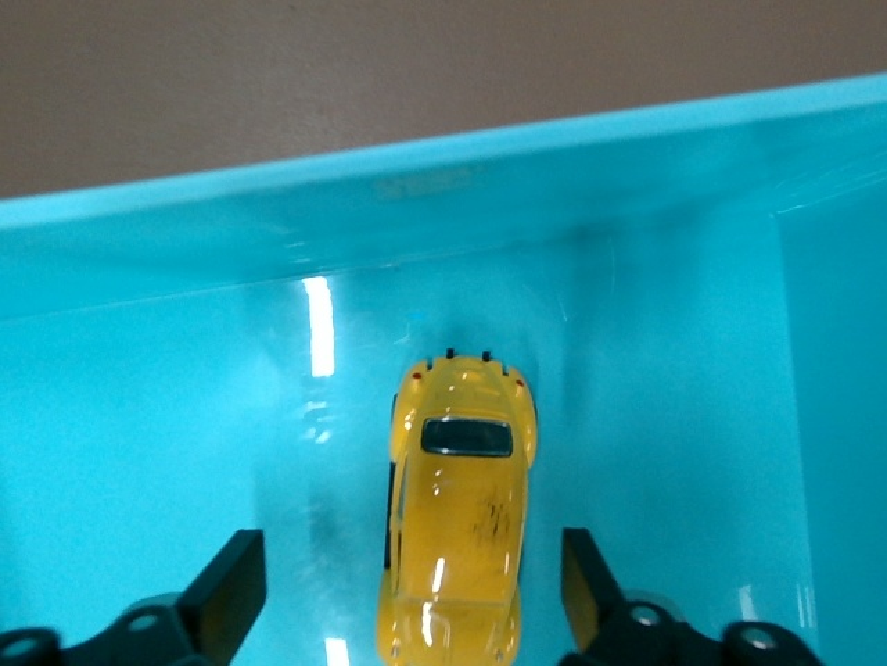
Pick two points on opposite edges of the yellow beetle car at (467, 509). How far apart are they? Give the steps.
Real size ≈ 3.5 cm
Edges: (389, 504), (525, 514)
Size in pixels = √((525 - 389)² + (514 - 504)²) = 136 px
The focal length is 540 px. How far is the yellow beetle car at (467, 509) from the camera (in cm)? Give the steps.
Depth = focal length · real size / size in pixels = 540 · 3.5 / 136 = 13.9 cm
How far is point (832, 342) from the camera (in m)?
0.167
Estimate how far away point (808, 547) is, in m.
0.185
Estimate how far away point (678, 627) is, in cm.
10.3
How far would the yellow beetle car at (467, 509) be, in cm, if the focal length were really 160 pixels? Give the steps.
Depth = focal length · real size / size in pixels = 160 · 3.5 / 136 = 4.1 cm
